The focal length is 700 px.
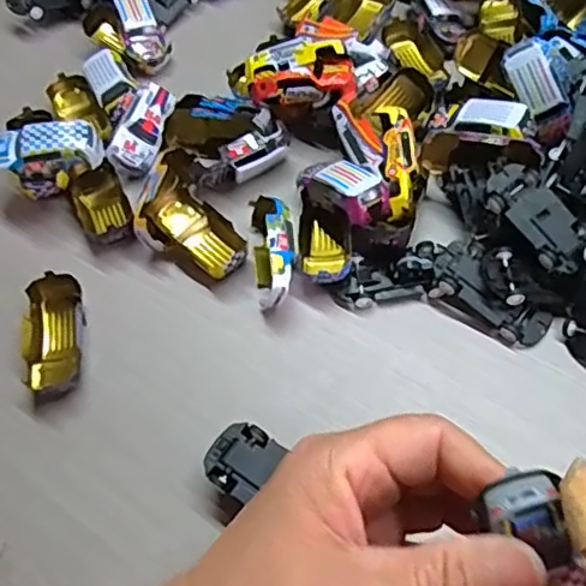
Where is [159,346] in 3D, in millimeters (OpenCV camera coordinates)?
(-71, 28, 373)

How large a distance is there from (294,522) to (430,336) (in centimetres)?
16.4

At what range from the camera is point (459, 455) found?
0.740 ft

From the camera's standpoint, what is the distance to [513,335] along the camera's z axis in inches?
13.62

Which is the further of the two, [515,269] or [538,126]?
[538,126]

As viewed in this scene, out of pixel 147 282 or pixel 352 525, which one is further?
pixel 147 282

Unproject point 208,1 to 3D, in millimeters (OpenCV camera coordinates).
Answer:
(-64, -219, 517)

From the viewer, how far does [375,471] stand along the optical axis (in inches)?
8.84

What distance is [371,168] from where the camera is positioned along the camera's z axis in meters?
0.381

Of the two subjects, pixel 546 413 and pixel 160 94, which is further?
pixel 160 94

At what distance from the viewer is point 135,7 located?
19.05 inches

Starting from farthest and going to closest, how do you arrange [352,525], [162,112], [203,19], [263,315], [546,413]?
1. [203,19]
2. [162,112]
3. [263,315]
4. [546,413]
5. [352,525]

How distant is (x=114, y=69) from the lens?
45.8cm

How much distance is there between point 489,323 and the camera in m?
0.351

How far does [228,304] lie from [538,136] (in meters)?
0.205

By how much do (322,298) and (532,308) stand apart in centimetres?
10.9

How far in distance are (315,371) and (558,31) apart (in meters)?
0.271

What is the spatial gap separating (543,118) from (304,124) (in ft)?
0.470

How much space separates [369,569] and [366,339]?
0.542 ft

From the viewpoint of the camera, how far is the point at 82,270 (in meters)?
0.399

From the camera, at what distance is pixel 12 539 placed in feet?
1.067

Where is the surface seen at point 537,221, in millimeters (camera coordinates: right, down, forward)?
(125, -37, 350)

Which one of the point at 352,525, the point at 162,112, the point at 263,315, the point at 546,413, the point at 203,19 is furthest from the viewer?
the point at 203,19
